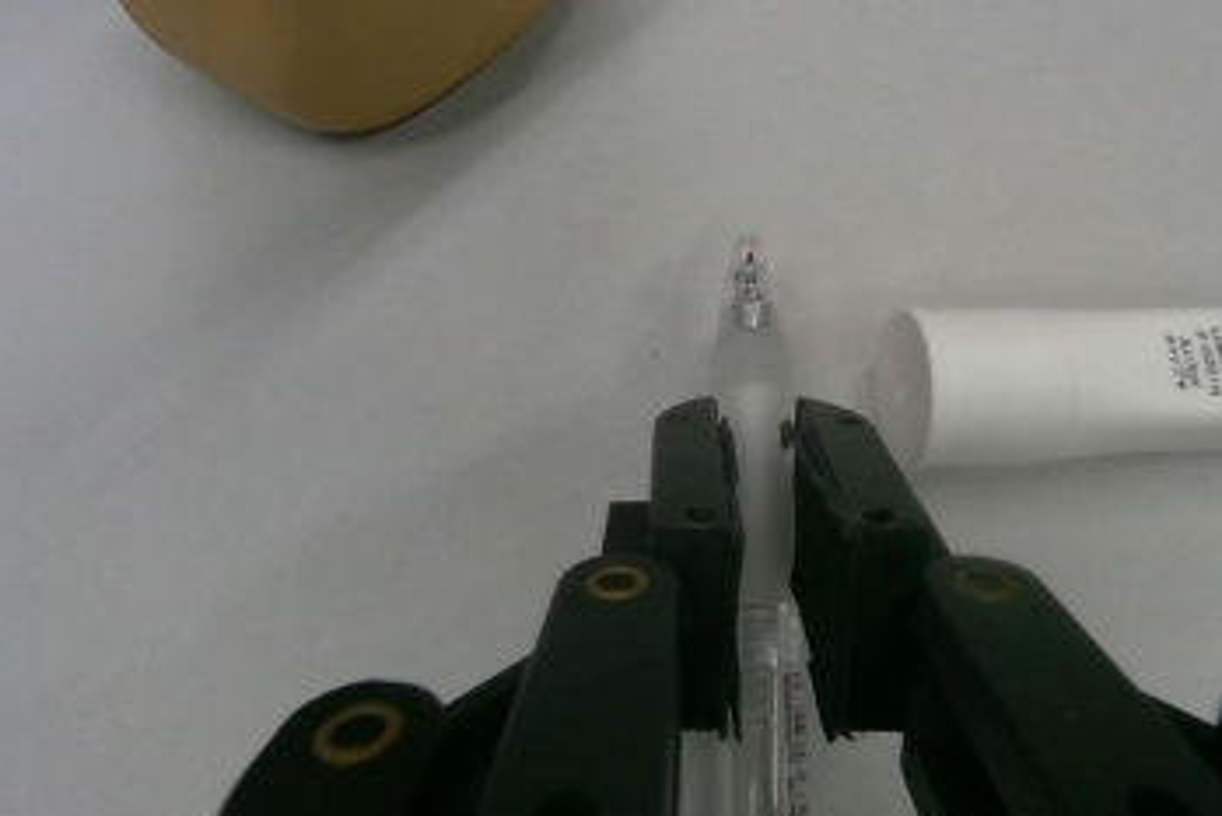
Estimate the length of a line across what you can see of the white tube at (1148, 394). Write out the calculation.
Physical span ≈ 2.0 cm
Edges: (1148, 313), (1148, 450)
Apparent span = 450 − 313 = 137 px
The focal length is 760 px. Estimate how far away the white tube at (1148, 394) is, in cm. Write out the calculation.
Depth = focal length × physical span ÷ apparent span = 760 × 2.0 ÷ 137 = 11.1 cm
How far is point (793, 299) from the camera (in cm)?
13.4
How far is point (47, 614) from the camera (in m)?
0.113
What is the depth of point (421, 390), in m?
0.126
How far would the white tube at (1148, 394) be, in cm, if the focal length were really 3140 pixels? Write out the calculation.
Depth = focal length × physical span ÷ apparent span = 3140 × 2.0 ÷ 137 = 45.8 cm
